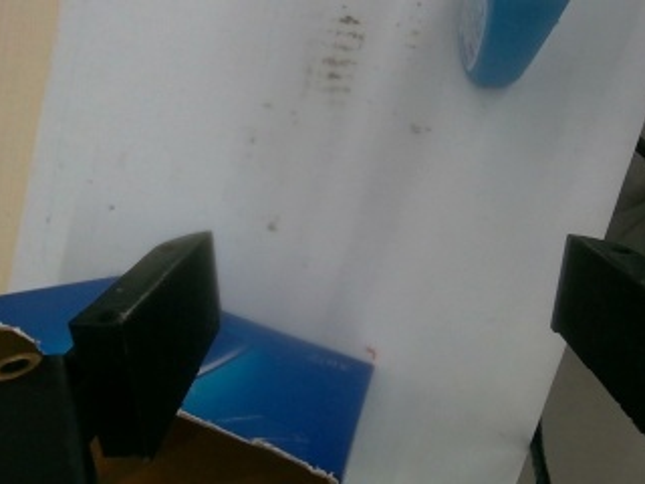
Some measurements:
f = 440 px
Query: Estimate the camera's range to the spot at (x=428, y=349). I need it in cm.
Result: 35.6 centimeters.
Query: i need the depth for the spot at (x=178, y=327)
I need it in cm.
Result: 8.8 centimeters.
Query: is the spot at (x=643, y=359) nearer to camera compared to the spot at (x=283, y=81)
Result: Yes.
